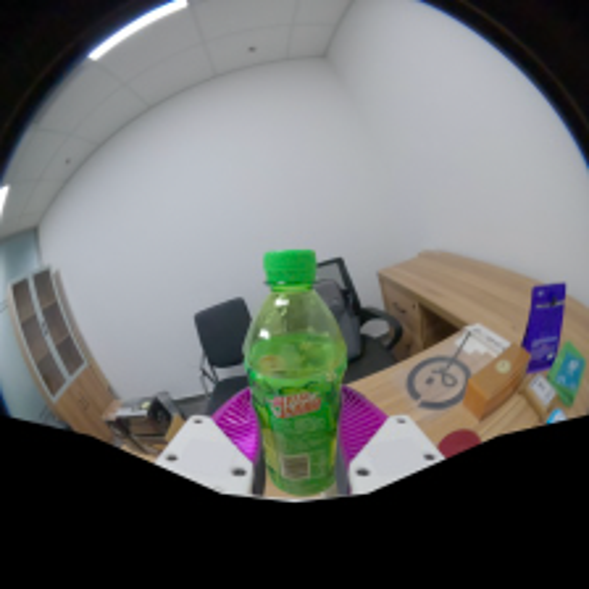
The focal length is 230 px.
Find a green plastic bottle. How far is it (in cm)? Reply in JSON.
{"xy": [298, 377], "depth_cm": 9.1}
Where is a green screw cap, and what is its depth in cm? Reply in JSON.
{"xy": [290, 266], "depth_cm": 9.9}
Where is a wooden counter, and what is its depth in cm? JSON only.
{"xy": [464, 285], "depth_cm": 70.8}
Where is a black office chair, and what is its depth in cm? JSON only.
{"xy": [224, 332], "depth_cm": 134.4}
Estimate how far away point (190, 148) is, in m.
1.264
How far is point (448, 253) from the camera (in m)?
1.071
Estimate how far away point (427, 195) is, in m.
1.103
